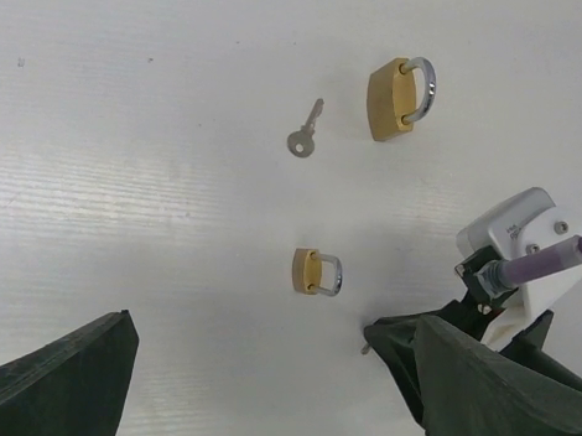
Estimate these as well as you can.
Tell me the along-axis distance from the gripper's tips to the key @ 304,131. [m] A rough figure will do. Answer: 0.22
Please report the left/right offset of the key @ 304,131 from the gripper. [m] A rough figure will do. Answer: right by 0.01
